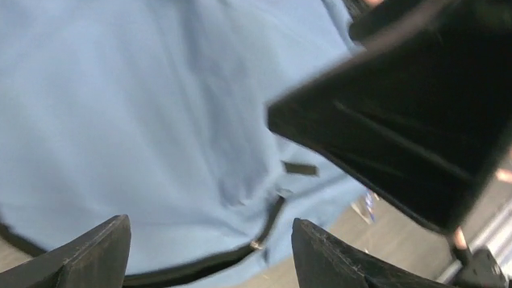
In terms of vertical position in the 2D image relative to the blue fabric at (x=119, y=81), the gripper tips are further down.
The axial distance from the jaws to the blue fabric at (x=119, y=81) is 17.6 centimeters.
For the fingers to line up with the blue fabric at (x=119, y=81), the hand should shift 7.8 centimeters to the left.
